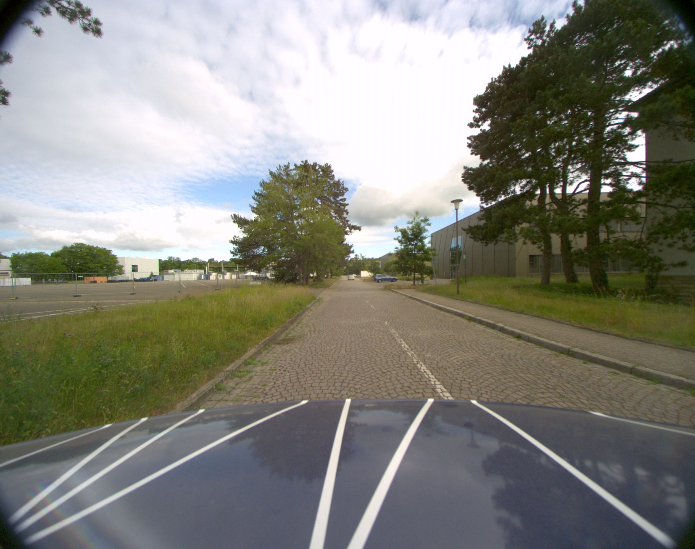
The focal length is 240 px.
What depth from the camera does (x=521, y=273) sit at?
27422mm

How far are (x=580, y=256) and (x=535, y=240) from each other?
221cm

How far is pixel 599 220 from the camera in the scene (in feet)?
36.1

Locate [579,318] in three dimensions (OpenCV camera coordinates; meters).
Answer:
(6.66, 1.18, 7.04)

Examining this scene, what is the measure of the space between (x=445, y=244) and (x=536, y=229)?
35151 mm

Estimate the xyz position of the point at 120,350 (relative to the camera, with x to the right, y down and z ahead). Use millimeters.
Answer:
(-4297, 1374, 4593)

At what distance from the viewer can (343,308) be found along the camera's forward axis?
471 inches

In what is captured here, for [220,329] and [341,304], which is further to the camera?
[341,304]

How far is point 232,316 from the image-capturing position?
758cm

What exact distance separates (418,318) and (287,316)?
4862 mm

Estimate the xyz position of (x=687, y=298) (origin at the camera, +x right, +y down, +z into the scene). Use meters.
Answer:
(19.00, 1.21, 13.70)

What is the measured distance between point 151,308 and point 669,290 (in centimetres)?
2735

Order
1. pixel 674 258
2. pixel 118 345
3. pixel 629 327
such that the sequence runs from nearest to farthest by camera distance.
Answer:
pixel 118 345 < pixel 629 327 < pixel 674 258

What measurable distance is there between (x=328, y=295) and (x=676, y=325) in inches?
675

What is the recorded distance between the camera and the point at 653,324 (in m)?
5.61

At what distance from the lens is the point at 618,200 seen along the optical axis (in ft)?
35.2

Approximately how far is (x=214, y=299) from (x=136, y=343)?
24.2ft

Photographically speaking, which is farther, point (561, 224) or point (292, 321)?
point (561, 224)

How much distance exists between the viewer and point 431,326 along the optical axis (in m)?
7.54

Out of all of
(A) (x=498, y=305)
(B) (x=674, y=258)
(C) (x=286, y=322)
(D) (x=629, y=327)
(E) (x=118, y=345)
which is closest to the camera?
(E) (x=118, y=345)

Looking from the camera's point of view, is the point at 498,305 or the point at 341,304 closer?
the point at 498,305

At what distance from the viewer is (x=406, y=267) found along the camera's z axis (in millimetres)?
24055

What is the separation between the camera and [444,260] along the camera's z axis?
47.8m
